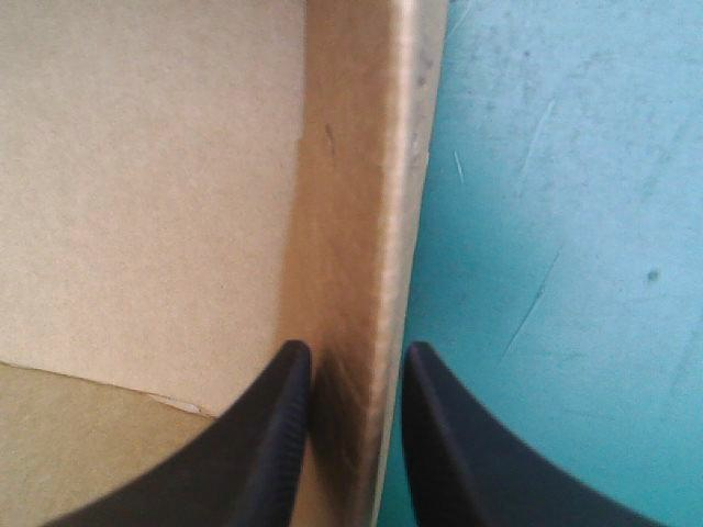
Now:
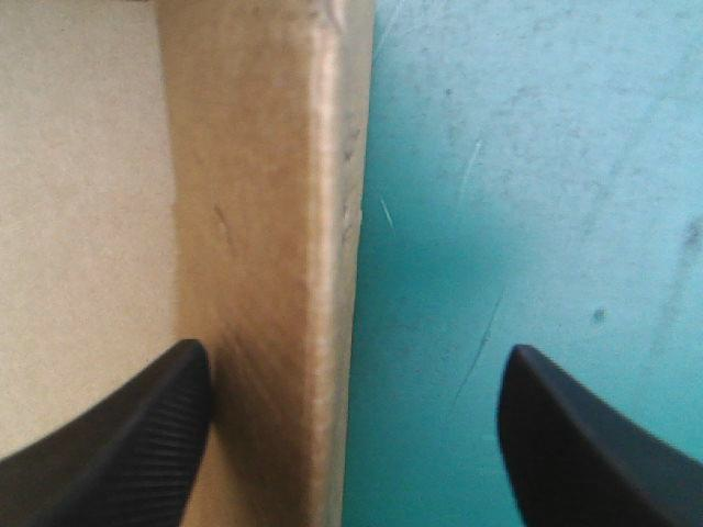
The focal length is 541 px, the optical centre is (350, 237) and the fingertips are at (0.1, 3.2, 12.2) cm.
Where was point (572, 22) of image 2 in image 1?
out of view
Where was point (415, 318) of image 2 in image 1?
[474, 268]
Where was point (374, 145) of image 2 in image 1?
[453, 100]
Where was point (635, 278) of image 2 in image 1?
[691, 242]
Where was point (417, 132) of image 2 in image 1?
[495, 89]
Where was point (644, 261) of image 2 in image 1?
[700, 227]
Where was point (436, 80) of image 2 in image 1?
[516, 42]
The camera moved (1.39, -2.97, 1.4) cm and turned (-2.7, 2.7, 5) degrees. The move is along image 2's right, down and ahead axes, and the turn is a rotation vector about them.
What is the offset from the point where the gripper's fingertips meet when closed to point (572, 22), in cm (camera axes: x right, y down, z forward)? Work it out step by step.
In image 1: out of view, so can't triangulate
Depth by eye ≈ 16.2 cm
Right of the camera = (x − centre x) × depth ÷ focal length = (572 − 350) × 16.2 ÷ 541 = 6.6 cm
Down from the camera = (y − centre y) × depth ÷ focal length = (22 − 237) × 16.2 ÷ 541 = -6.4 cm
From the fingertips = (right, down, depth) − fingertips = (6.6, -6.4, 16.2) − (0.1, 3.2, 12.2) = (6.5, -9.6, 4.0) cm
Between the fingers? no
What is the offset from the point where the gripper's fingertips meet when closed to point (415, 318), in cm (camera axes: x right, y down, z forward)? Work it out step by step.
In image 1: (474, 268)
Lens distortion: small
Corrected for the turn = (474, 268) rotated by (2.7, -2.7, -5) degrees = (448, 233)
Parallax in y = 233 − 318 = -85 px
Pixels from centre = 233 − 237 = -4 px
Depth = (focal length × move down − pixels from centre × move ahead) ÷ parallax = (541 × (-2.97) − (-4) × 1.4) ÷ (-85) = (-1606.77 − (-5.6)) ÷ (-85) = -1601.17 ÷ (-85) = 18.8 cm
Right of the camera = (x − centre x) × depth ÷ focal length = (415 − 350) × 18.8 ÷ 541 = 2.3 cm
Down from the camera = (y − centre y) × depth ÷ focal length = (318 − 237) × 18.8 ÷ 541 = 2.8 cm
From the fingertips = (right, down, depth) − fingertips = (2.3, 2.8, 18.8) − (0.1, 3.2, 12.2) = (2.2, -0.4, 6.6) cm
Between the fingers? no
